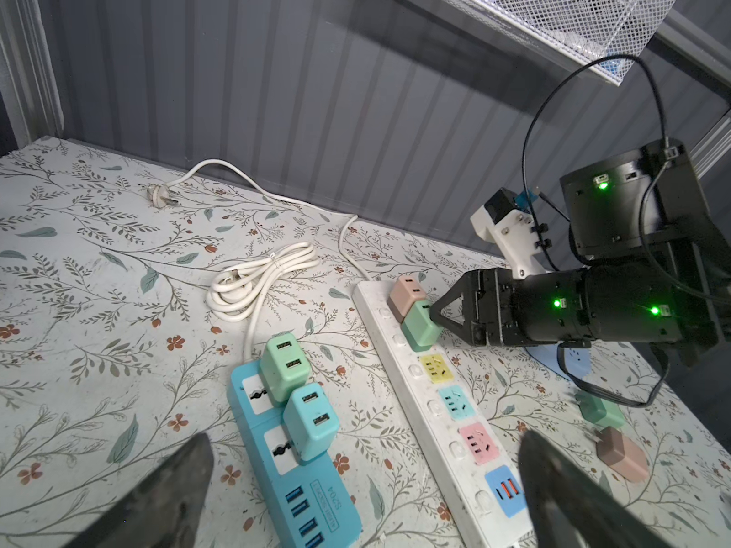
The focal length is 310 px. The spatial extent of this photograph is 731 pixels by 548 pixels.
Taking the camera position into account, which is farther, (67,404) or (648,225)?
(67,404)

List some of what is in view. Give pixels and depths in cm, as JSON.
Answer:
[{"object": "blue power strip", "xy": [304, 497], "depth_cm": 22.9}, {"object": "green plug", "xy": [416, 327], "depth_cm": 36.9}, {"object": "loose pink plug", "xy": [620, 457], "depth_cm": 37.8}, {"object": "white strip", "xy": [427, 417], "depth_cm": 31.5}]

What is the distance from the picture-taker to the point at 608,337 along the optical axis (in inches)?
9.08

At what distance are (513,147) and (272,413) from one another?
62.7cm

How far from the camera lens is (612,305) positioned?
221 millimetres

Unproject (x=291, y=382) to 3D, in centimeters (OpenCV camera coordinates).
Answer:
(-5.9, 8.2, 24.7)

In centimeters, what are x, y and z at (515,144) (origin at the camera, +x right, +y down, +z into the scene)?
(30.0, -24.2, 61.7)

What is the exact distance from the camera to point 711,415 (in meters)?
0.58

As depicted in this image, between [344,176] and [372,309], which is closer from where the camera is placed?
[372,309]

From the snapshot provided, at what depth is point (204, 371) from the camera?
0.30 metres

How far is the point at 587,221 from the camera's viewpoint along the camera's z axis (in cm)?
22.2

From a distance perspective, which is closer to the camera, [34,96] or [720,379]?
[34,96]

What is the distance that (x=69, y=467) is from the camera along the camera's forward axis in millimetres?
219

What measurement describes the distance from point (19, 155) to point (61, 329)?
0.32 m

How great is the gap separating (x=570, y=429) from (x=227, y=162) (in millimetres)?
685

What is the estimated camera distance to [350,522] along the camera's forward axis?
8.96 inches

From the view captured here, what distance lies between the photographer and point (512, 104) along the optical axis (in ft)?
1.87

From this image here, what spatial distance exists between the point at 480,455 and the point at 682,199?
0.834 ft
